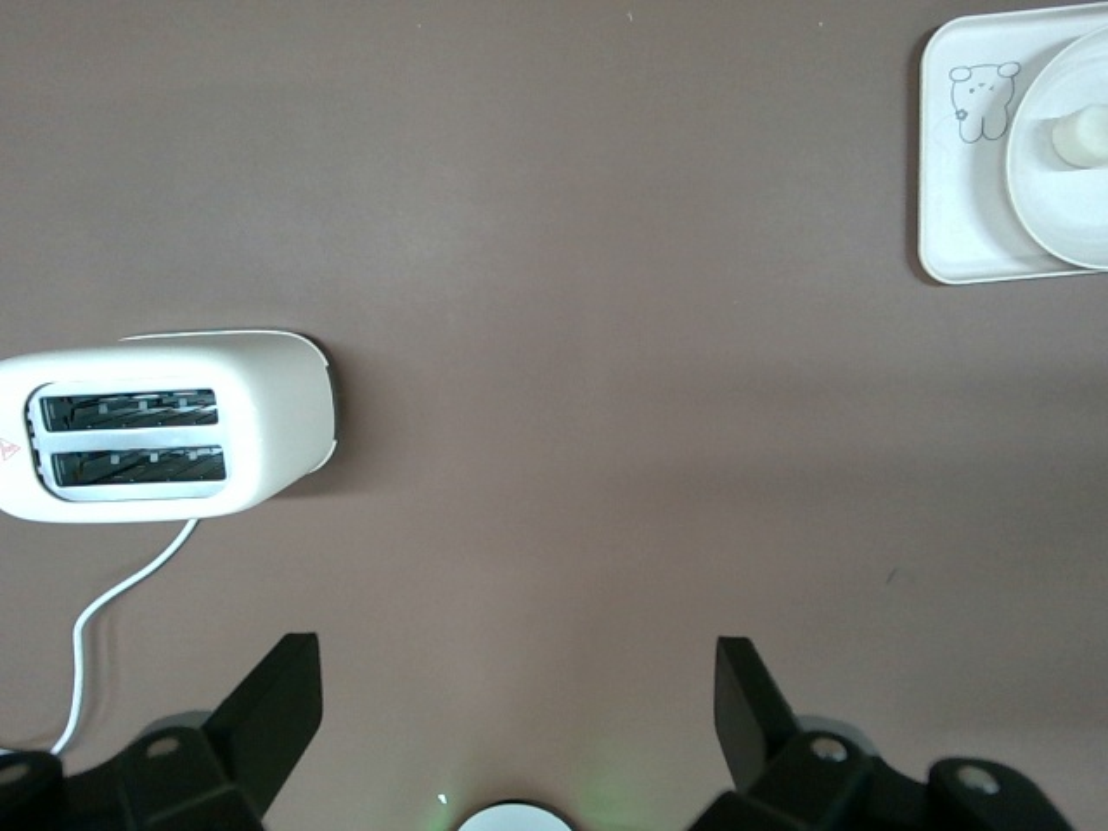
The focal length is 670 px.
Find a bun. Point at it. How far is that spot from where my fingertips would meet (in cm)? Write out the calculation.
Where the fingertips would meet: pixel (517, 676), depth ≈ 16.4 cm
Bun: pixel (1075, 134), depth ≈ 57.2 cm
Forward = object depth - fingertip depth = 57.2 - 16.4 = 40.8 cm
Right of the fingertips ≈ 45.4 cm
Down from the fingertips ≈ -31.0 cm
Straight-line distance = √(forward² + right² + down²) = √(40.8² + 45.4² + (-31.0)²) = 68.5 cm
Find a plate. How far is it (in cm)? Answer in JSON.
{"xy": [1062, 215], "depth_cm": 59.3}
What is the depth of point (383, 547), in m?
0.660
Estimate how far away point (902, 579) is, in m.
0.661
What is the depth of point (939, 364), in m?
0.622
